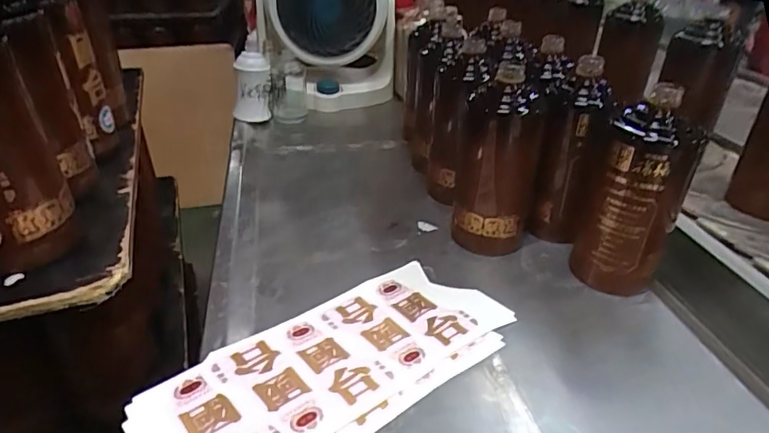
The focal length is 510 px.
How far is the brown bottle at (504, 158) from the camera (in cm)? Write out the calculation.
Edge pixels: (513, 62), (479, 255)
Physical size ≈ 20.4 cm
Size in pixels = √((513 - 479)² + (255 - 62)²) = 196 px
Depth = focal length · physical size / size in pixels = 510 · 20.4 / 196 = 53.1 cm
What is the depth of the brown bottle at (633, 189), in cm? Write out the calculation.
Edge pixels: (673, 83), (606, 294)
Physical size ≈ 20.9 cm
Size in pixels = √((673 - 606)² + (294 - 83)²) = 221 px
Depth = focal length · physical size / size in pixels = 510 · 20.9 / 221 = 48.2 cm
